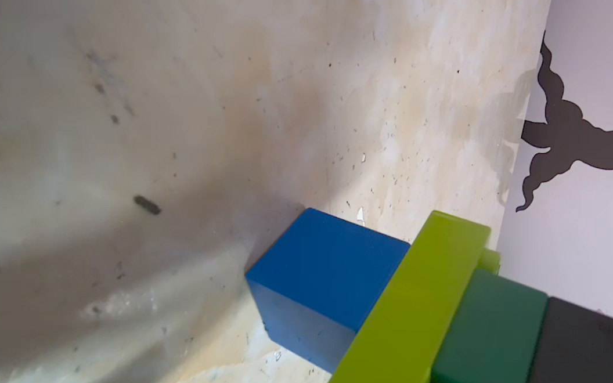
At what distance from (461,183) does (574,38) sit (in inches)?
14.46

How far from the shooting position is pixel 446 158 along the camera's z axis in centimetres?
25.1

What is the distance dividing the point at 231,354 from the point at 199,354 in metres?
0.01

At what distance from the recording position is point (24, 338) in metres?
0.07

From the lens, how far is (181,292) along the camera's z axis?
9.8 cm

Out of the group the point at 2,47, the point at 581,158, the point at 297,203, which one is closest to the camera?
the point at 2,47

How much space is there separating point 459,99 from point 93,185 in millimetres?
224

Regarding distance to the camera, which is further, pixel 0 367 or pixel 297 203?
pixel 297 203

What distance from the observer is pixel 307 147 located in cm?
12.6

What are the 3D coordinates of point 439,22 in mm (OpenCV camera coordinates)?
(67, -78, 191)

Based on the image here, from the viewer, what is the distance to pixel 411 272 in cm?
10.2

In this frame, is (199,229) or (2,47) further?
(199,229)

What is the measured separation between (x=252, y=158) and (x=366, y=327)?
0.05 meters

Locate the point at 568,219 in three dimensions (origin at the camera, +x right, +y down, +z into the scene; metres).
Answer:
(0.412, 0.040, 0.559)

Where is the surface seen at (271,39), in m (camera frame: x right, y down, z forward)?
(-0.008, -0.036, 0.104)

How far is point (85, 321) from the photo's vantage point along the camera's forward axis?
8.1cm

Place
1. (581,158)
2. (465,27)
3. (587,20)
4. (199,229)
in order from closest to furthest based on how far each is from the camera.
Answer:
1. (199,229)
2. (465,27)
3. (587,20)
4. (581,158)

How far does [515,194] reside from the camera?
1.967 feet

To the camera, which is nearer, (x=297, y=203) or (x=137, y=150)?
(x=137, y=150)

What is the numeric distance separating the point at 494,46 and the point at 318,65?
0.23 m

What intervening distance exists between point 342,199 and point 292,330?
0.05 m

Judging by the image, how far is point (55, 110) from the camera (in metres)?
0.07

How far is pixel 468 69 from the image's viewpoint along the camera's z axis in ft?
0.80
